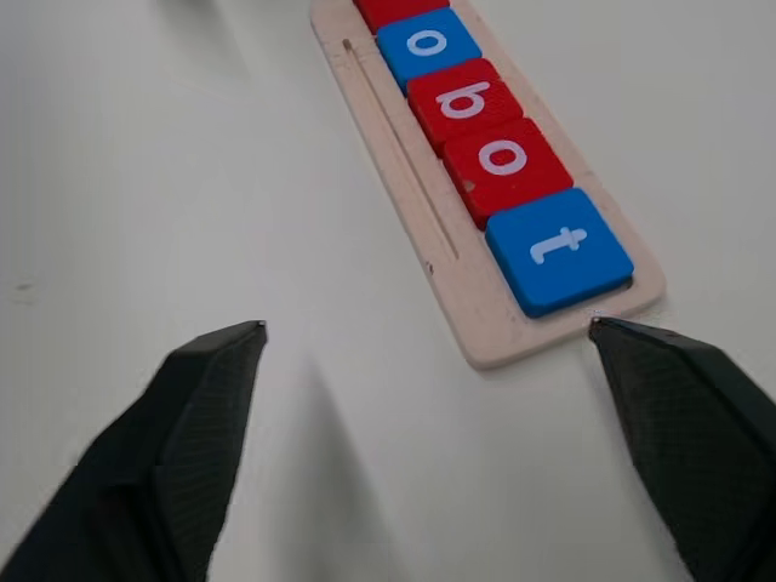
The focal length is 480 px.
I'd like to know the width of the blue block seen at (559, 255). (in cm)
~3.1 cm
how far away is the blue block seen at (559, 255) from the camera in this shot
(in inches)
~5.0 in
